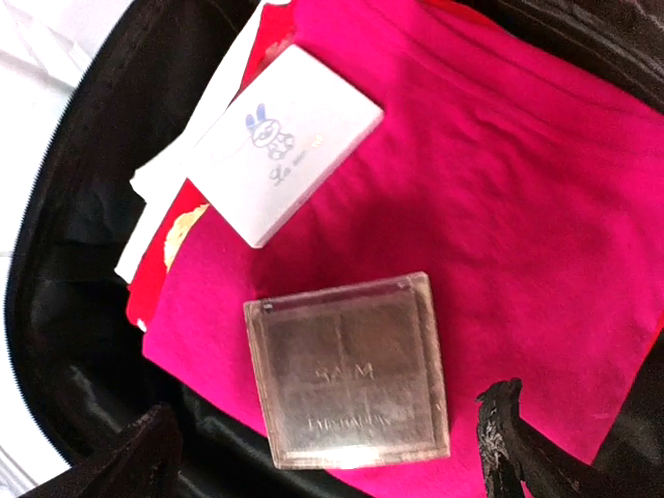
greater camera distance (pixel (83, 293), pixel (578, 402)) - Pixel (83, 293).
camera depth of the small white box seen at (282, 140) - 5 in.
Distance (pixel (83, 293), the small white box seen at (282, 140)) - 7 in.
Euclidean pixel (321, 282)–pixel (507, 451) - 3 in.
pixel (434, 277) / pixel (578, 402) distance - 3 in.
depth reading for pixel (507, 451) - 3 in.
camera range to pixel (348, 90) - 5 in.
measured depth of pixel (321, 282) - 5 in.
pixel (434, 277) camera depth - 5 in.
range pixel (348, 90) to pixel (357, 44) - 1 in.
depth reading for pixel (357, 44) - 5 in.
